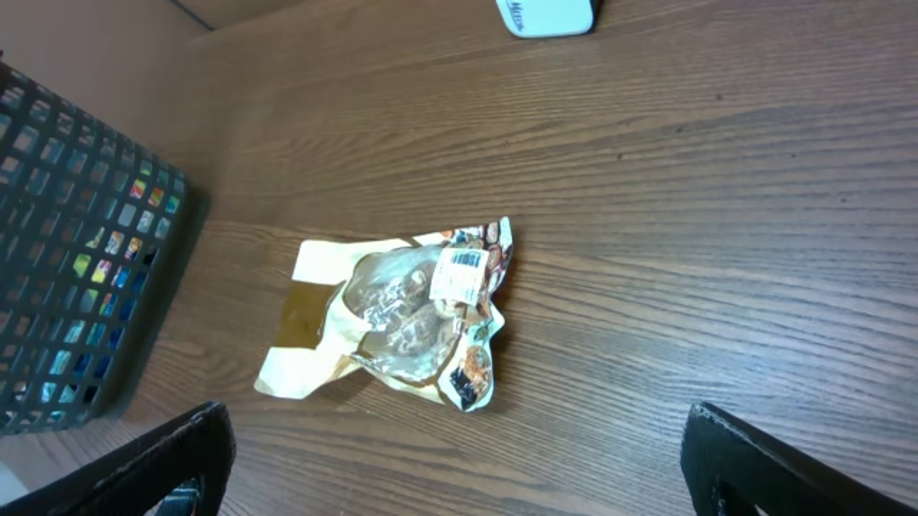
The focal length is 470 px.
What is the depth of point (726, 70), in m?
0.344
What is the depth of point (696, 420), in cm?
9.1
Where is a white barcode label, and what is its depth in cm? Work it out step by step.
Location: (456, 280)
Endpoints: (434, 271), (483, 278)
Apparent span = √((483 − 434)² + (278 − 271)²) = 49 px
Real span ≈ 4.0 cm
Distance from the camera = focal length × real span / apparent span = 470 × 4.0 / 49 = 38.4 cm
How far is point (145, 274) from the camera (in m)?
0.592
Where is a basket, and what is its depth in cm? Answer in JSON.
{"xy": [101, 214], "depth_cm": 53.9}
